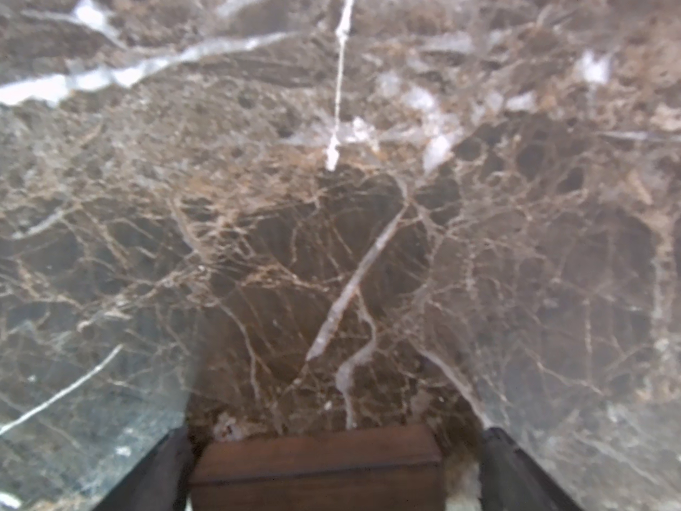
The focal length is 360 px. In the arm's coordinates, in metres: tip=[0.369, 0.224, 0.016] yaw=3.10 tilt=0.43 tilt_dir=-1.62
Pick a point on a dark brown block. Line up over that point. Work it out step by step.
Dark brown block: at (318, 501)
Spot straight below the gripper: (336, 451)
Error right in the image ≈ -0.005 m
Error up in the image ≈ -0.004 m
Image right, in the arm's axes = (cos(yaw), sin(yaw)) = (cos(3.10), sin(3.10)) = (-0.999, 0.042)
Image up, in the arm's axes = (-sin(yaw), cos(yaw)) = (-0.042, -0.999)
Move = error right × image right + error up × image up = -0.005 × (-0.999, 0.042) + (-0.004) × (-0.042, -0.999) = (0.005, 0.004) m
New position = tip + move = (0.369, 0.224) + (0.005, 0.004) = (0.374, 0.228) m
Distance to move = √(0.005² + 0.004²) = 0.006 m
Lined up to begin with (within 0.02 m)? 0.006 < 0.02, so yes
